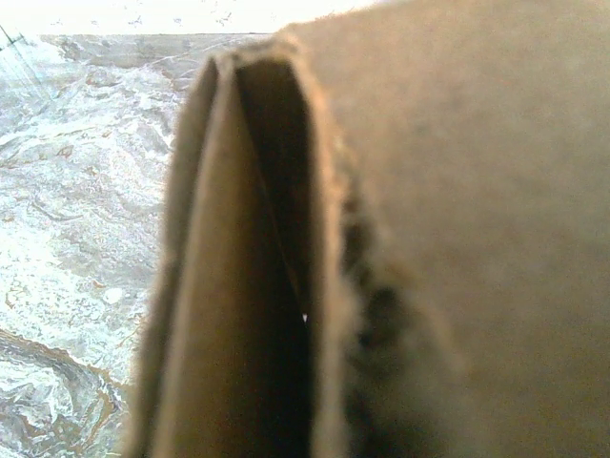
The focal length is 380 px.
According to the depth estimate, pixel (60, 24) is forty-seven centimetres from the camera.
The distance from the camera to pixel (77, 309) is twenty centimetres.
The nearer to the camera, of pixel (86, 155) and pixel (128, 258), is pixel (128, 258).
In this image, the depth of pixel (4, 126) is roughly thirty-four centimetres.
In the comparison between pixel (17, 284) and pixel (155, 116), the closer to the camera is pixel (17, 284).
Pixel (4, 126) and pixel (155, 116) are fifteen centimetres apart.
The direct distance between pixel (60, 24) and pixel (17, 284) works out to forty-one centimetres.
